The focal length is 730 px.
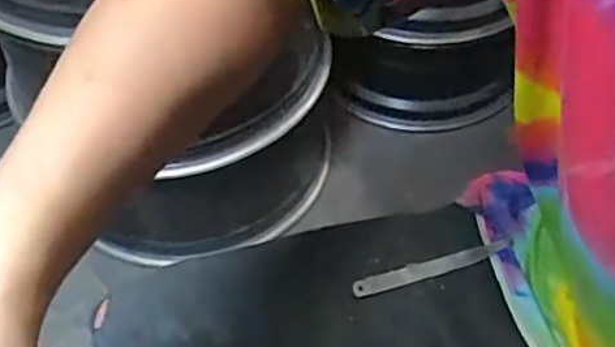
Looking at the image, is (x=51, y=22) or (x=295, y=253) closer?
(x=295, y=253)

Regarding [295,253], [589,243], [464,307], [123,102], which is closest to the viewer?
[123,102]

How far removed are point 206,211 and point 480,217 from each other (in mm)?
613

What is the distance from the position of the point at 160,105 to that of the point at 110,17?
1.68 inches

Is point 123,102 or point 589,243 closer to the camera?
point 123,102

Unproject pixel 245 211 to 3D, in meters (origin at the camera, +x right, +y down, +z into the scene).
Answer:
(-0.095, 0.059, 1.126)

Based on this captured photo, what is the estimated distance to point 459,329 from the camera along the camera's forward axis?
510 mm

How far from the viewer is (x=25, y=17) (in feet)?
2.624

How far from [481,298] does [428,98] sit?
0.758 m

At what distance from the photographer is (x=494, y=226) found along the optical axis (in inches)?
21.75

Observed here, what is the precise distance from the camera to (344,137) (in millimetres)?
1215

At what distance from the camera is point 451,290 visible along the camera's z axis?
1.730 feet

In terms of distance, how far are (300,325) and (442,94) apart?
2.560ft

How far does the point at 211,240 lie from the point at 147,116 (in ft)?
2.587

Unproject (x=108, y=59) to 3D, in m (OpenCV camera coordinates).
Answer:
(-0.083, -0.048, 0.310)

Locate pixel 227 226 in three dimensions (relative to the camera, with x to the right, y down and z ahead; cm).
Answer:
(-12.1, 8.0, 110.9)

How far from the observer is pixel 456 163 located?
123.3cm

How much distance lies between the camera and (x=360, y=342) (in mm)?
534

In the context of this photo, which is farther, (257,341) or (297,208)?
(297,208)

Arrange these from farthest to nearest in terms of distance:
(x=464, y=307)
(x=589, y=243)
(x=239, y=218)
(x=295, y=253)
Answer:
(x=239, y=218) → (x=295, y=253) → (x=464, y=307) → (x=589, y=243)

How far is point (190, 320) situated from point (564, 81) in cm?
33.7

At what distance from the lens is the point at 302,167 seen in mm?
1178

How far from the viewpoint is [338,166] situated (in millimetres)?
1203
